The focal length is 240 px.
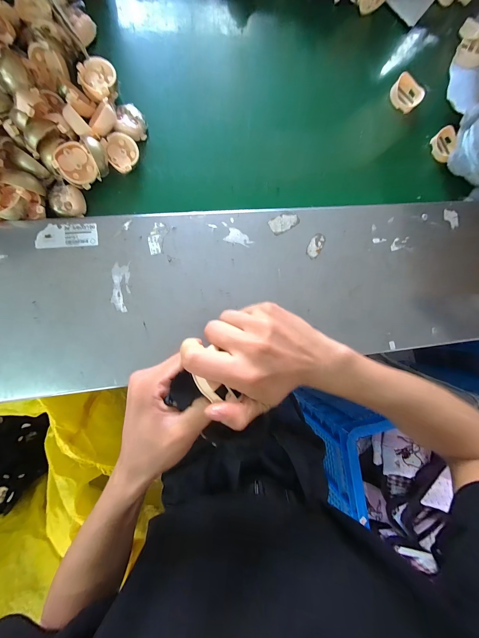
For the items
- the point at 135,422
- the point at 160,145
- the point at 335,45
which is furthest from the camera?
the point at 335,45

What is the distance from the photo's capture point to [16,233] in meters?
0.325

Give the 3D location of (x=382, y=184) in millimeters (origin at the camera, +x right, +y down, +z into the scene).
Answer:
(263, -249, 443)

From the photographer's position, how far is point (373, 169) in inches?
16.93

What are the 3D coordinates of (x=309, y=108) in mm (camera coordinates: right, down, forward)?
(123, -369, 421)

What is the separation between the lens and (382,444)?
0.662m

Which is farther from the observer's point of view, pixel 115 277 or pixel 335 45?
pixel 335 45

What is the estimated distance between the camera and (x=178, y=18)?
39.1cm

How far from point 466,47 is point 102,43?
0.647 m

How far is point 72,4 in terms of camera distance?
0.348 meters

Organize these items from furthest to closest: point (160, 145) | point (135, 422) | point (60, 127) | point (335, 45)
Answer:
point (335, 45) > point (160, 145) > point (60, 127) > point (135, 422)

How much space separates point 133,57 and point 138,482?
1.924ft

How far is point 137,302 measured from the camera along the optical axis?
340mm

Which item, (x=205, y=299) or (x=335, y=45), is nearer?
(x=205, y=299)

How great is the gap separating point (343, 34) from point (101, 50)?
0.434m

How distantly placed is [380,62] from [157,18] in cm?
41.9

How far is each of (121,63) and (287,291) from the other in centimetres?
44.1

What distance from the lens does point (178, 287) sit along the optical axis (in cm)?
35.1

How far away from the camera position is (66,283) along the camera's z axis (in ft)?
1.085

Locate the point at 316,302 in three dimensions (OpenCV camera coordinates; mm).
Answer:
(121, -27, 375)

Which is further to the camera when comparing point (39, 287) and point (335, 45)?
point (335, 45)

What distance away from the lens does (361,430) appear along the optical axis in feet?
1.780

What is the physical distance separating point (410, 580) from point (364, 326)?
11.13 inches
